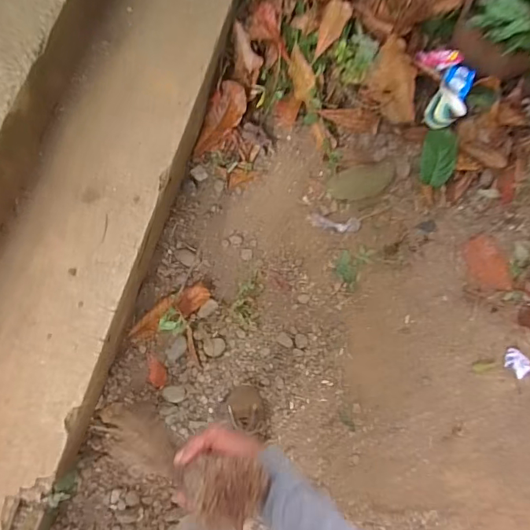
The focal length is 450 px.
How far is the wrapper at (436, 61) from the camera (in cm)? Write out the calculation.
Edge pixels: (417, 63), (462, 56)
Real size ≈ 13.7 cm
Apparent size = √((462 - 417)² + (63 - 56)²) = 46 px
Depth = focal length × real size / apparent size = 450 × 13.7 / 46 = 134.0 cm
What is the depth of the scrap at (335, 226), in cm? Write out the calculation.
Edge pixels: (307, 218), (361, 224)
Real size ≈ 15.6 cm
Apparent size = √((361 - 307)² + (224 - 218)²) = 54 px
Depth = focal length × real size / apparent size = 450 × 15.6 / 54 = 130.0 cm
